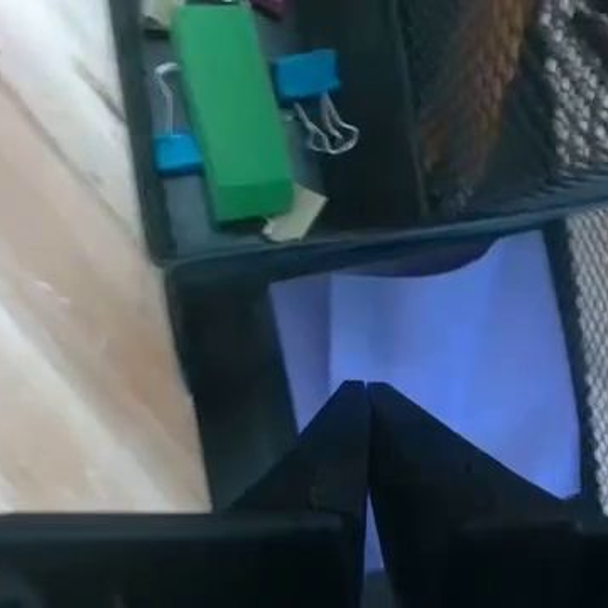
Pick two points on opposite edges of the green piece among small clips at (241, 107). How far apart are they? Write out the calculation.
Actual size ~ 2.0 cm
Opposite edges: (189, 119), (275, 100)
Apparent size = sqrt((275 - 189)**2 + (119 - 100)**2) = 88 px
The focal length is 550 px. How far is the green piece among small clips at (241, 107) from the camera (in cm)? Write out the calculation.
Depth = focal length * actual size / apparent size = 550 * 2.0 / 88 = 12.5 cm
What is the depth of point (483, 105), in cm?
10.2
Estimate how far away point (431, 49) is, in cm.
11.2
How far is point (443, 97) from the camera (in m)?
0.11
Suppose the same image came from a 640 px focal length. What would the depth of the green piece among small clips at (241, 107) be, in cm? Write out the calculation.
Depth = focal length * actual size / apparent size = 640 * 2.0 / 88 = 14.5 cm
